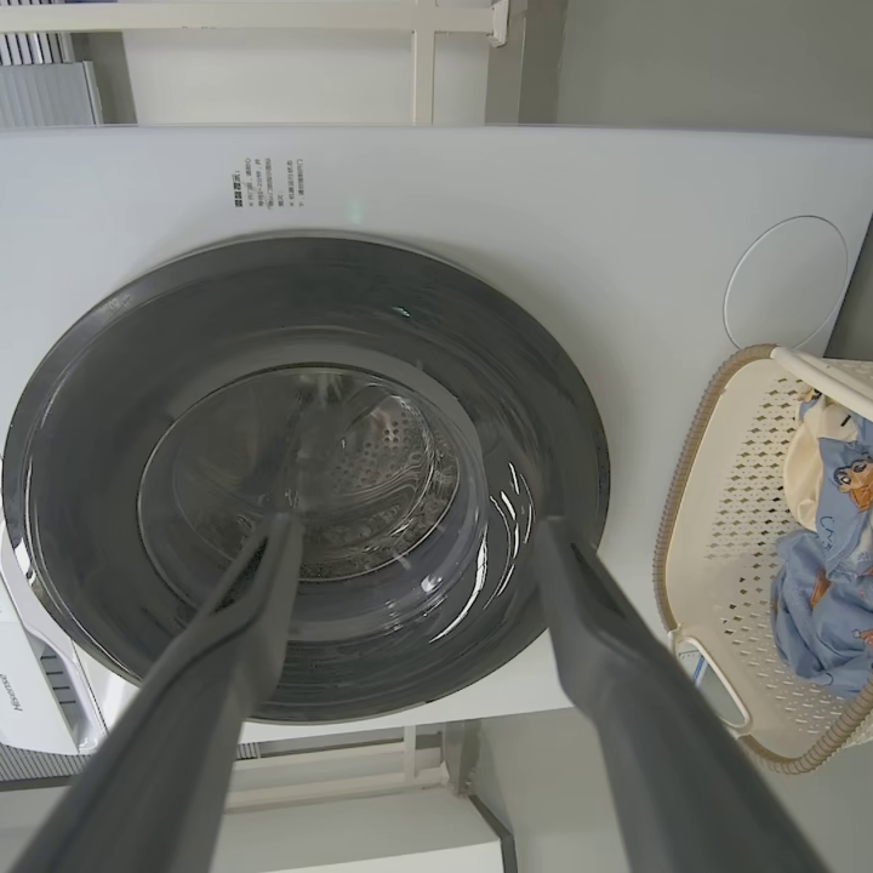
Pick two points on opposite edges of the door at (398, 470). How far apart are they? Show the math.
True size ≈ 44.5 cm
Endpoints: (13, 508), (607, 450)
Size in the image = √((607 - 13)² + (508 - 450)²) = 597 px
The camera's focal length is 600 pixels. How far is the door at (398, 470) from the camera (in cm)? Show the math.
Depth = focal length × true size / size in the image = 600 × 44.5 / 597 = 44.7 cm
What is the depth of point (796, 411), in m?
0.487
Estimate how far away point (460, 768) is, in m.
1.734
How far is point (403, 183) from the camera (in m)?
0.395
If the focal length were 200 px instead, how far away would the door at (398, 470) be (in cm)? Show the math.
Depth = focal length × true size / size in the image = 200 × 44.5 / 597 = 14.9 cm
